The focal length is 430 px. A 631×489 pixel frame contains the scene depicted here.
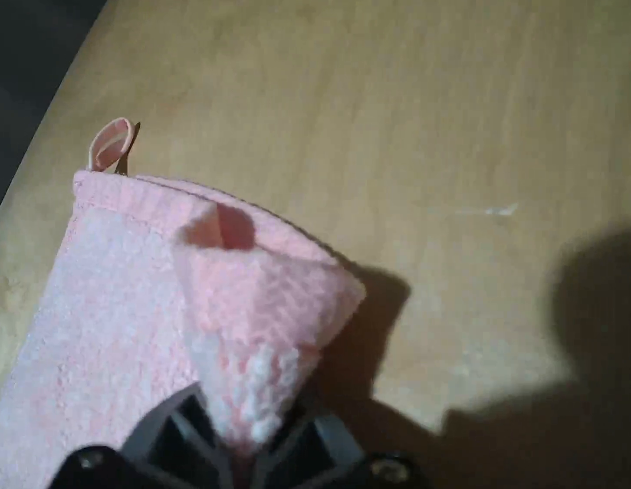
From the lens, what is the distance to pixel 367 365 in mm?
101

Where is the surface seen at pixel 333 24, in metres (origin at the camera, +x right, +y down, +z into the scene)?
(0.008, -0.082, 0.158)

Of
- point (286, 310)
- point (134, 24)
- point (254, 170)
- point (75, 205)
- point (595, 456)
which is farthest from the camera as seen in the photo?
point (134, 24)

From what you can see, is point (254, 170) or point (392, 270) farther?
point (254, 170)

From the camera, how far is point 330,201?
4.97 inches

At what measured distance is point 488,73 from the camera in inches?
4.56

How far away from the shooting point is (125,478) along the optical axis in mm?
67

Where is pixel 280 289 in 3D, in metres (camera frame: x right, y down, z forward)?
(-0.008, 0.010, 0.097)

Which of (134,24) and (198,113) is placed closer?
(198,113)

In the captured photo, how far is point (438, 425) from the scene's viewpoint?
90 mm

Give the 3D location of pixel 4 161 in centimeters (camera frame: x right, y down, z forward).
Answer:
(-59.8, -16.8, 71.6)

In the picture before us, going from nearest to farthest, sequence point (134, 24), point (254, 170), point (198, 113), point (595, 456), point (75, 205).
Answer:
point (595, 456)
point (254, 170)
point (198, 113)
point (75, 205)
point (134, 24)

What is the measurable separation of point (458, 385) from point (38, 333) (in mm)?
182

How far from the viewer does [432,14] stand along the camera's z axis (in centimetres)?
13.4

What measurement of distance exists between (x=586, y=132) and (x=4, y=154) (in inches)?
35.95

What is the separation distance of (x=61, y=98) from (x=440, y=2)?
0.316 m

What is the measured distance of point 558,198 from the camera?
3.73 inches

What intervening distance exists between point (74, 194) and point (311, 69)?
0.524 feet

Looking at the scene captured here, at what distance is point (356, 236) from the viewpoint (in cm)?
11.7

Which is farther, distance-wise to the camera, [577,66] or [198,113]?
[198,113]

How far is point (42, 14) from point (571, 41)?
0.932 metres

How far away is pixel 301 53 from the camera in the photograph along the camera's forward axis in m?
0.162

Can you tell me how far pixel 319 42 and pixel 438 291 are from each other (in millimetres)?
107
